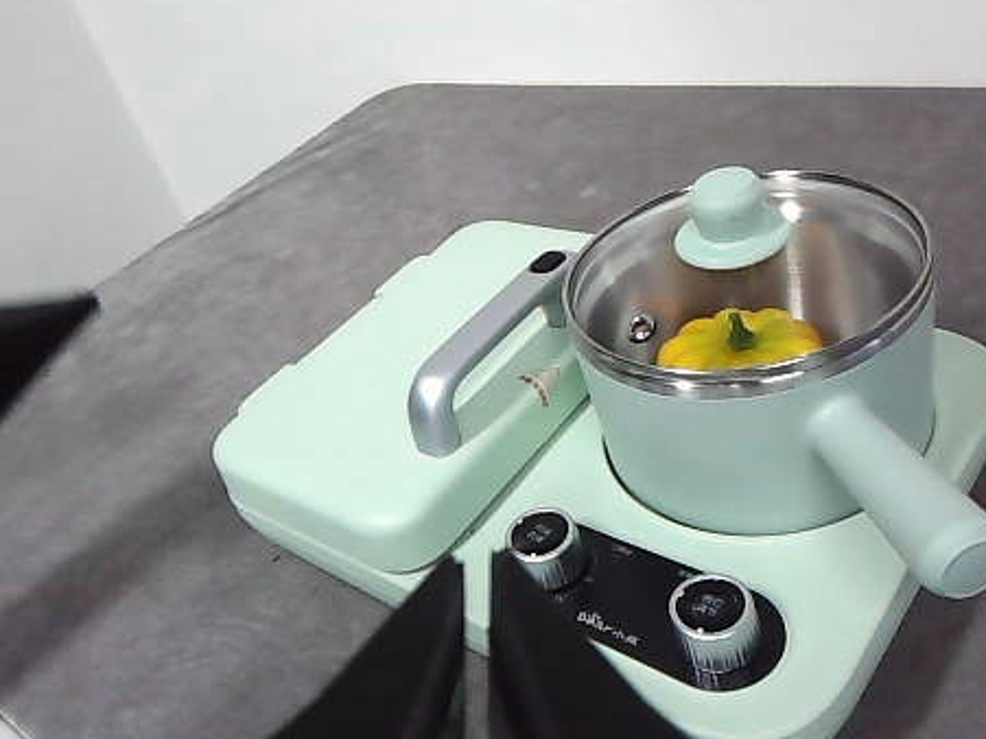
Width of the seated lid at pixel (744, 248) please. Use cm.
9.3 cm
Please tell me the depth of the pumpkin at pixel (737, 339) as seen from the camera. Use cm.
44.1 cm
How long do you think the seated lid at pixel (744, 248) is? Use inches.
6.0 in
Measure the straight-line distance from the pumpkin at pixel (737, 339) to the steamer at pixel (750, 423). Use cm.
6.2 cm
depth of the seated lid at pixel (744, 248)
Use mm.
406 mm
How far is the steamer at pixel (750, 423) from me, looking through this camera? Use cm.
38.9 cm
